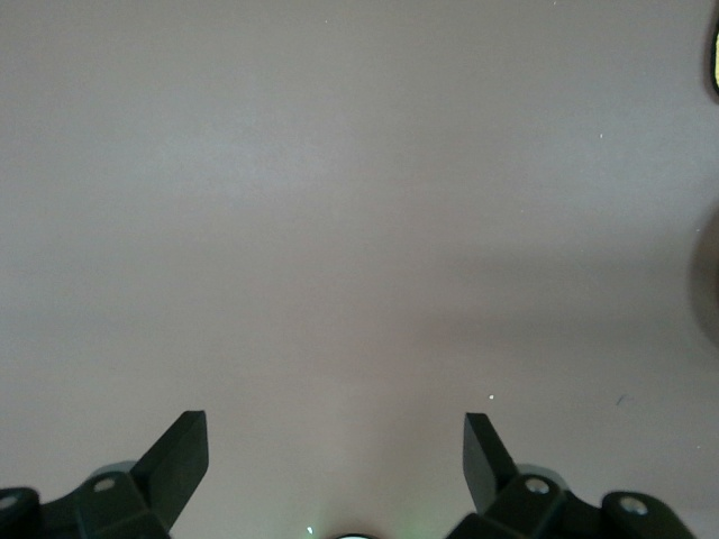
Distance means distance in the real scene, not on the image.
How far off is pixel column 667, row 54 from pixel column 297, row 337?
62.5 cm
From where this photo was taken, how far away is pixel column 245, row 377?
66.2 cm
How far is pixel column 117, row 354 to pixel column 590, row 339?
70.9 cm
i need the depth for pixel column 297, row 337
64.7 cm
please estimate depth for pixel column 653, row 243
59.8 cm
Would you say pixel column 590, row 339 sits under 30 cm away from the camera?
no
